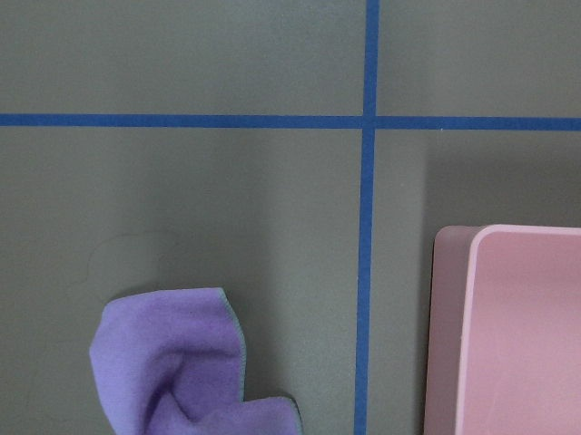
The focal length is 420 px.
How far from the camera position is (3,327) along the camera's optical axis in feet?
1.17

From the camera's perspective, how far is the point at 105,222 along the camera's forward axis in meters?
0.35

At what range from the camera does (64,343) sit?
0.36 meters

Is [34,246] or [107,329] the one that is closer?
[107,329]

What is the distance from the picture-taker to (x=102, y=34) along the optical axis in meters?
0.34

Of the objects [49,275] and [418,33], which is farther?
[49,275]

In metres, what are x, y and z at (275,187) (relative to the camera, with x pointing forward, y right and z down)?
(0.337, -0.013, -0.023)

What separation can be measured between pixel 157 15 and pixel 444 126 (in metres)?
0.24

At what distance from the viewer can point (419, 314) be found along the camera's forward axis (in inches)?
13.24

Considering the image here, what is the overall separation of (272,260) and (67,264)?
0.17 metres

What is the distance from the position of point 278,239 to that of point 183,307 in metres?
0.09

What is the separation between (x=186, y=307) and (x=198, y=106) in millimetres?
161

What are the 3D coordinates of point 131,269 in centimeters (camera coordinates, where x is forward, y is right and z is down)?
(34.9, -13.3, 4.5)

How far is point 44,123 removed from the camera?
343mm

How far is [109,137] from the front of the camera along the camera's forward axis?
1.120ft

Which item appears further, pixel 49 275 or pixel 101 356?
pixel 49 275

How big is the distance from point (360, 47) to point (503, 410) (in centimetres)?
31.0

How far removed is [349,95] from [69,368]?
32.6 centimetres

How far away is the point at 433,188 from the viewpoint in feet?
1.08

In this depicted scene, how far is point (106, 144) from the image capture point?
0.34 meters

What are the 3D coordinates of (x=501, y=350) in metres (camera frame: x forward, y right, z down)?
(0.332, 0.166, 0.106)
